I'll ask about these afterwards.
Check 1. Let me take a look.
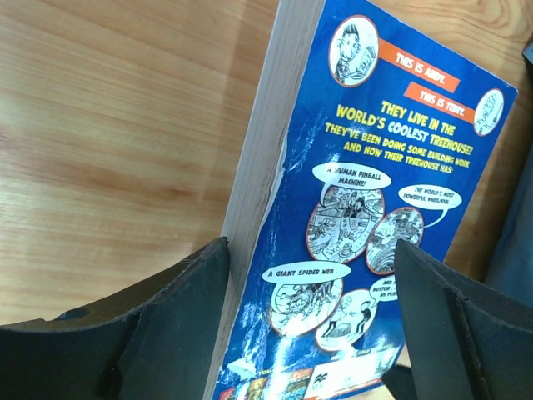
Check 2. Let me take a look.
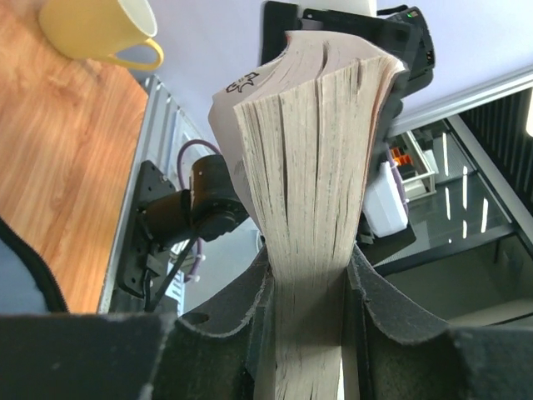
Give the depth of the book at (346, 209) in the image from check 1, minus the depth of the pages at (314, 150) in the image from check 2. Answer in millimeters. 66
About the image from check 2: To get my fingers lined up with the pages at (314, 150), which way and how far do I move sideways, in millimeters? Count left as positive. -1
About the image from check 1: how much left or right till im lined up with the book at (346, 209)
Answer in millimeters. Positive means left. -15
